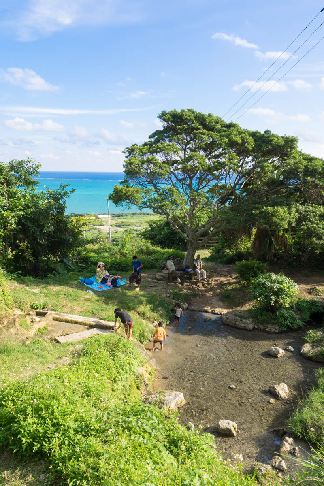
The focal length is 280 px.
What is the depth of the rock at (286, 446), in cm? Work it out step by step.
Edges: (286, 435), (286, 454)
True size ≈ 33.3 cm
Apparent size = 454 - 435 = 19 px
Depth = focal length * true size / apparent size = 280 * 33.3 / 19 = 490.7 cm
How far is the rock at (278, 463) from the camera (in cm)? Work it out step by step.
Edges: (271, 458), (286, 469)
True size ≈ 30.3 cm
Apparent size = sqrt((286 - 271)^2 + (469 - 458)^2) = 19 px
Depth = focal length * true size / apparent size = 280 * 30.3 / 19 = 446.5 cm
